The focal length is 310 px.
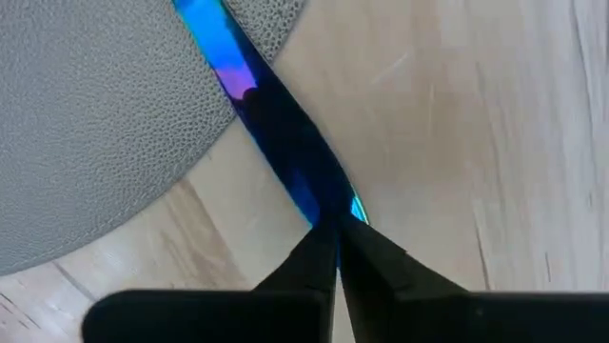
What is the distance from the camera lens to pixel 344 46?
80mm

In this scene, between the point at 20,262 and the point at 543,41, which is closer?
the point at 543,41

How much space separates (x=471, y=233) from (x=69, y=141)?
132mm

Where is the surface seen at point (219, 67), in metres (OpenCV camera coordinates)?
(-0.023, -0.028, 0.082)

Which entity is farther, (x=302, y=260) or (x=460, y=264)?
(x=460, y=264)

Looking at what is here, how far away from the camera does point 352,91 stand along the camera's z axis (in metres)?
0.085

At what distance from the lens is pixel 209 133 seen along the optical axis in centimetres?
9.0

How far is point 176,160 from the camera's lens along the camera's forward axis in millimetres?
93

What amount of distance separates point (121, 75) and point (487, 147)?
0.107 metres

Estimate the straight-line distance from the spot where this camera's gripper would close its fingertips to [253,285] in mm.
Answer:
39

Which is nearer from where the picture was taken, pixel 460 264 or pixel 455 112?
pixel 455 112

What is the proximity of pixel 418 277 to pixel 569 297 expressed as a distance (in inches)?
1.15

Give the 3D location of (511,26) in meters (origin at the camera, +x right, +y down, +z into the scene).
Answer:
(0.053, -0.038, 0.078)

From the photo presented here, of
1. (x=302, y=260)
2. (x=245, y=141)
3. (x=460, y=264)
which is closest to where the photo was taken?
(x=302, y=260)

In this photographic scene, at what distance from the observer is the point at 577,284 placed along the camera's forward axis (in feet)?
0.387

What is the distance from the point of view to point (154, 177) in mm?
95

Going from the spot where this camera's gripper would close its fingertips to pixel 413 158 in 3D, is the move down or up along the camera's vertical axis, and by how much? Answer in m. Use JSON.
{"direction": "up", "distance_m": 0.023}

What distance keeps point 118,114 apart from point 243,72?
1.49 inches

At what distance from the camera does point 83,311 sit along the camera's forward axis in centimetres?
12.1

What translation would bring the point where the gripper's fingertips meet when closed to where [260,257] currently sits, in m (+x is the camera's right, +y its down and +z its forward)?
(-0.027, 0.012, 0.001)

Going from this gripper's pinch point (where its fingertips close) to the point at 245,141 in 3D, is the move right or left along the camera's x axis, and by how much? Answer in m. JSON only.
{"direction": "left", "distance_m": 0.029}

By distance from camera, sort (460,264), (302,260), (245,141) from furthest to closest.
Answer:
(460,264)
(245,141)
(302,260)

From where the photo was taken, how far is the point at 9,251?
10.6 cm

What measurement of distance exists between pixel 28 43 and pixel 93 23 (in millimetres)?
18

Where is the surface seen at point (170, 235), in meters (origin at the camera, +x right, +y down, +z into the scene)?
(-0.046, 0.022, 0.105)

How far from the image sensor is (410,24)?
3.06 inches

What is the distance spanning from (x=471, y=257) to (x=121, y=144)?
123 mm
